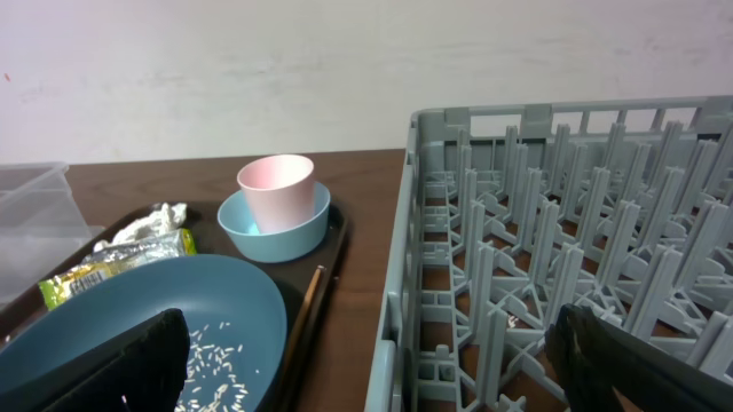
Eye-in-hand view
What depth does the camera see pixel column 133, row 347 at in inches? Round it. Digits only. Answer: 3
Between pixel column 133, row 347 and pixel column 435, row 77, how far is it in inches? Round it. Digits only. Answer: 22
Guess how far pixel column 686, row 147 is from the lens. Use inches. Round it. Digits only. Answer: 15
